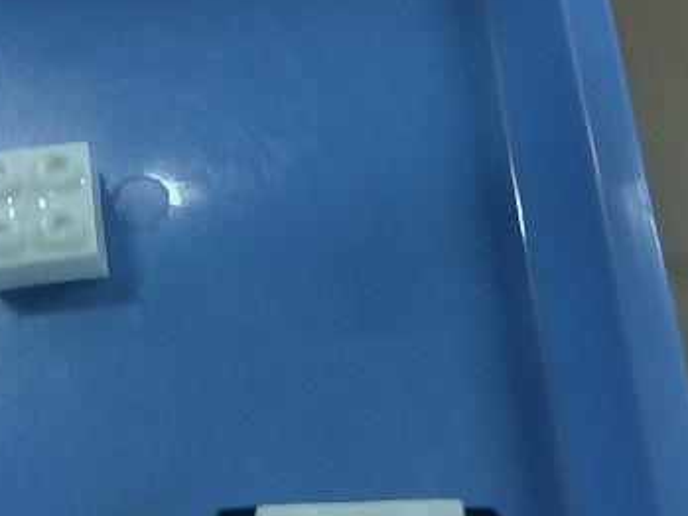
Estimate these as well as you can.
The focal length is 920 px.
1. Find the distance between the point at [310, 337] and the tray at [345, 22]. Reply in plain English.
~100 millimeters
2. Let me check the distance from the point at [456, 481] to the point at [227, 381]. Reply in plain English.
It's about 65 millimeters.
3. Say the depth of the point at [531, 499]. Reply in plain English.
242 millimeters or so.
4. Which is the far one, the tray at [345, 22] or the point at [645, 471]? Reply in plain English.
The tray at [345, 22], by depth.
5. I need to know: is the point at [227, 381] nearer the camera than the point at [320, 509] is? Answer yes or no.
no
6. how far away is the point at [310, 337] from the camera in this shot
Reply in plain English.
It's roughly 250 millimeters from the lens.
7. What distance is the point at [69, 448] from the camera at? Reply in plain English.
The point at [69, 448] sits about 235 millimeters away.
